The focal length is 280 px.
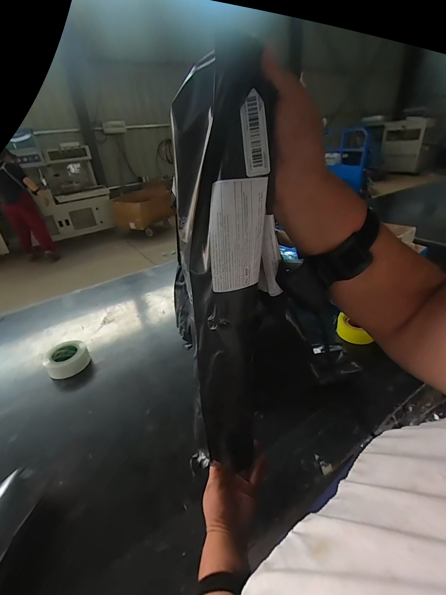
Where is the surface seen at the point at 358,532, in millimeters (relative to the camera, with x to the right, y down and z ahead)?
(103, 178, 210)

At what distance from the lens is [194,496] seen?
1.739ft

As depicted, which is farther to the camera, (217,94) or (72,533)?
(72,533)

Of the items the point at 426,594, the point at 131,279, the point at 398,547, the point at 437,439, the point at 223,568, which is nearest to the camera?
the point at 426,594

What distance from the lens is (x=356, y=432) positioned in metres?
0.62

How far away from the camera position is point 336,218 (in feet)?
0.87

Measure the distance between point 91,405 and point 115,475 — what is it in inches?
8.87

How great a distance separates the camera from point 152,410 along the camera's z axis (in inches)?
28.04

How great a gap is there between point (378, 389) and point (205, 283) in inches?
24.70

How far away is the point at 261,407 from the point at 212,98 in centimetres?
54.3

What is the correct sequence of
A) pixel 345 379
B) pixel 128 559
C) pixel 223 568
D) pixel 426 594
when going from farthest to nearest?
1. pixel 345 379
2. pixel 128 559
3. pixel 223 568
4. pixel 426 594

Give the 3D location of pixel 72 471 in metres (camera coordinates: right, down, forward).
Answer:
(-0.323, 0.373, 0.595)

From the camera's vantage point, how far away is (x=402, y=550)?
0.592 feet

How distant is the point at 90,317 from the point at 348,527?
1095 mm

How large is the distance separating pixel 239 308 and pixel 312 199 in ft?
0.41

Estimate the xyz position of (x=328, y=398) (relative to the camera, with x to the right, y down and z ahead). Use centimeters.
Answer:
(25.7, 24.8, 67.9)

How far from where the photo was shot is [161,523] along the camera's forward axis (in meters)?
0.51

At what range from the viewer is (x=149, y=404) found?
0.73 m

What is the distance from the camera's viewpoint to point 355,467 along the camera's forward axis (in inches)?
11.06

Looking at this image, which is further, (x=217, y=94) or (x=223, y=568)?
(x=223, y=568)

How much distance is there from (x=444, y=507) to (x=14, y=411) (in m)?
0.92

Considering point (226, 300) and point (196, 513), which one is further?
point (196, 513)

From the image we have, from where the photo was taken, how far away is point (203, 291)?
27.9 cm
